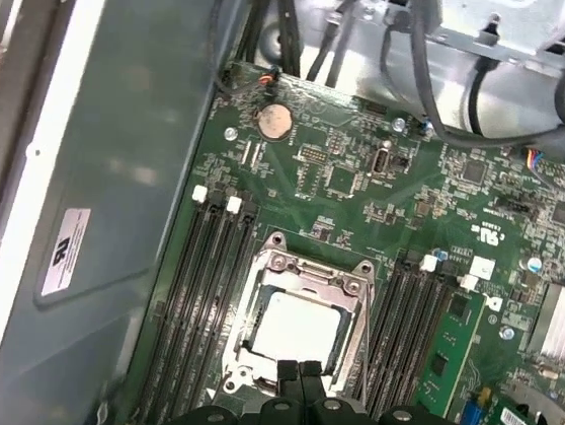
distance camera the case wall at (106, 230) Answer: Close to 160 millimetres.
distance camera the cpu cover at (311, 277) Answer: Close to 236 millimetres.
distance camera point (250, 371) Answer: Close to 236 millimetres.
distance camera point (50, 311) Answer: Close to 136 millimetres.
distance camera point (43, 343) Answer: Close to 138 millimetres.
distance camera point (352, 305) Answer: Close to 234 millimetres.
